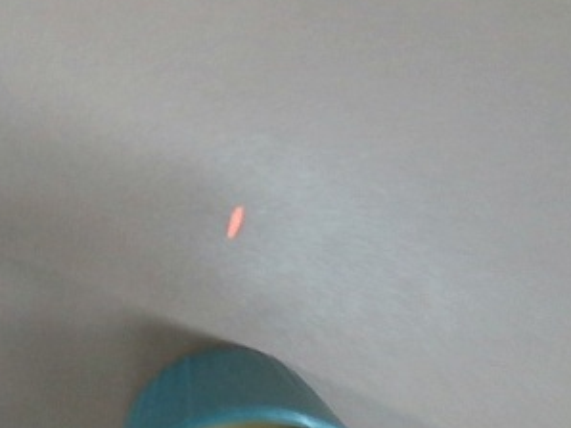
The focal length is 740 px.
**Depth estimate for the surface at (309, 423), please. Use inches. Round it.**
I'd say 7 inches.

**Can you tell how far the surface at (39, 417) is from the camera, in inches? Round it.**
10 inches.

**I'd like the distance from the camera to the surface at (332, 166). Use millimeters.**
Its depth is about 264 millimeters.

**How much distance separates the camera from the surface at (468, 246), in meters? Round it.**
The depth is 0.27 meters.

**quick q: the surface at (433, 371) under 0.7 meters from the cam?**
Yes.

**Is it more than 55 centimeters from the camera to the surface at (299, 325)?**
No.

